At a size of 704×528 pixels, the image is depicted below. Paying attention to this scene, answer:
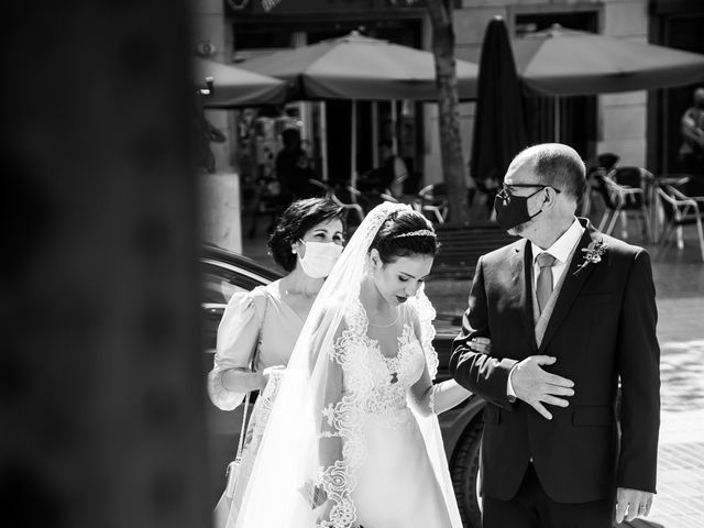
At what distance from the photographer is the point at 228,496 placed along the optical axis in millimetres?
4102

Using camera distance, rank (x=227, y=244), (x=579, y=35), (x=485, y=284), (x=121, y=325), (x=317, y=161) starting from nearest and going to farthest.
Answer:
(x=121, y=325) → (x=485, y=284) → (x=227, y=244) → (x=579, y=35) → (x=317, y=161)

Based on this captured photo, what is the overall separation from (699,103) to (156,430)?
59.5 ft

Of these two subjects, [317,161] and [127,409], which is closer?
[127,409]

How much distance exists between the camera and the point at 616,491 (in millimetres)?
3383

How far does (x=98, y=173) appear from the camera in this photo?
1.73 feet

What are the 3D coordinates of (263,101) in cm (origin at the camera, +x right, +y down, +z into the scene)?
(-113, -206, 1364)

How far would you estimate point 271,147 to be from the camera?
20141mm

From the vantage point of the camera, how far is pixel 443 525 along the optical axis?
146 inches

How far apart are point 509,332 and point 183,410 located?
2.97 m

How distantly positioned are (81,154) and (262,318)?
3.67 m

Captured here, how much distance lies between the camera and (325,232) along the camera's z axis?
4531mm

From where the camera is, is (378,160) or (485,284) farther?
(378,160)

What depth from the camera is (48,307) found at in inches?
20.5

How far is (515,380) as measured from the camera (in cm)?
331

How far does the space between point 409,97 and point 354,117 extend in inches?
155

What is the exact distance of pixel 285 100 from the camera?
1399 cm

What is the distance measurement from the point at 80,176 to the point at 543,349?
9.65 feet

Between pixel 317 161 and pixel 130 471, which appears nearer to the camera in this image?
pixel 130 471

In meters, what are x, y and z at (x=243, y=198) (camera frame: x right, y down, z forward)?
(-1.91, -1.15, 18.92)

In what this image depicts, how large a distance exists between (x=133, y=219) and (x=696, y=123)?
18096 millimetres

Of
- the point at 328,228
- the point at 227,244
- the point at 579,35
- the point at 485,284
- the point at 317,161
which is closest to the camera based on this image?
the point at 485,284

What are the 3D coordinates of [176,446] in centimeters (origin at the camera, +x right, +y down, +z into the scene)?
(-9, 9, 54)
